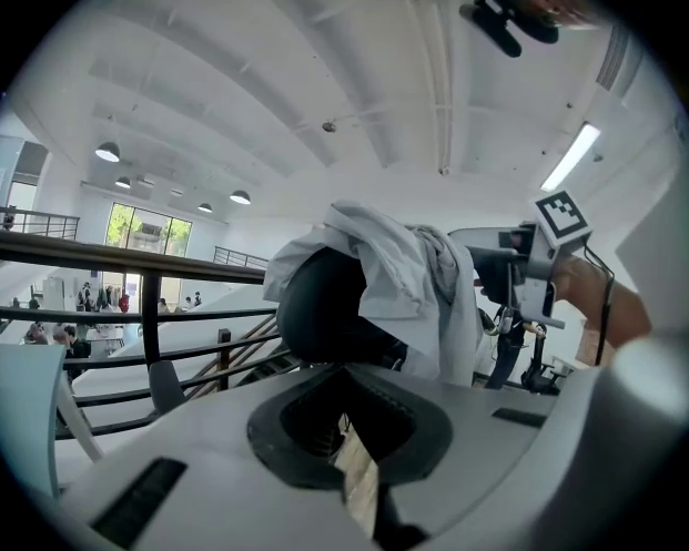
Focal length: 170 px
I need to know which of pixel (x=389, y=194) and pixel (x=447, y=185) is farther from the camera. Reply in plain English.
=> Pixel (x=389, y=194) is further away.
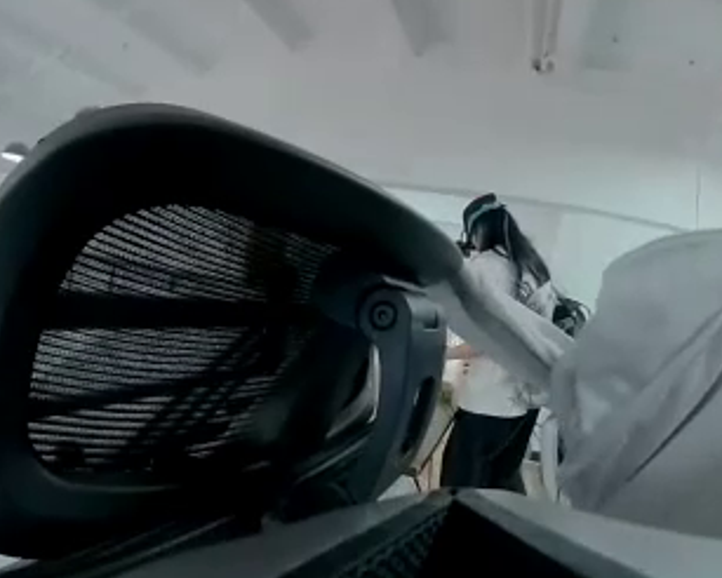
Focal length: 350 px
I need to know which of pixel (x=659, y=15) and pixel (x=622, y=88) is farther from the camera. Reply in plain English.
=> Pixel (x=622, y=88) is further away.
